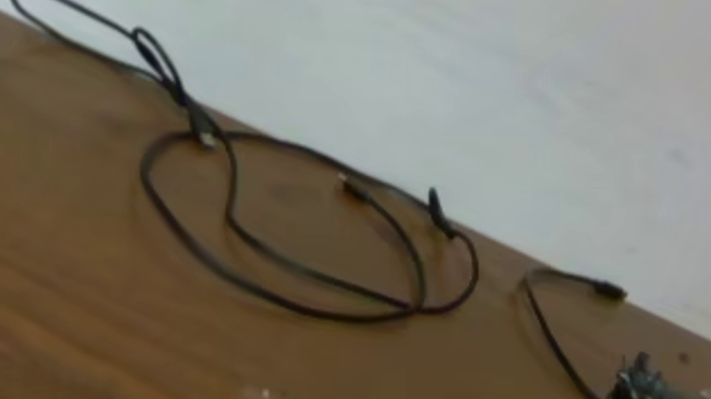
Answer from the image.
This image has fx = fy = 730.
Q: How long would a straight line from the spot at column 104, row 30 to the spot at column 651, row 120 be?
A) 30.3cm B) 45.2cm
A: B
Q: I need to know: is the spot at column 651, row 120 nearer the camera than the spot at column 192, row 382 is?
A) Yes B) No
A: B
Q: At what distance from the camera does the spot at column 450, row 215 appear?
A) 609.5cm B) 292.2cm C) 67.2cm D) 140.1cm
A: C
Q: How far is it from the spot at column 518, row 276 over to the spot at column 651, row 118?
A) 39.5cm B) 16.3cm C) 25.4cm
A: B
Q: Along the viewing direction, how far away is the spot at column 518, row 276?
A) 270.3cm B) 131.9cm C) 64.3cm
A: C
Q: Based on this photo, what's the distance between the spot at column 192, row 382 and the spot at column 691, row 98?
A) 46.6cm B) 27.5cm
A: A
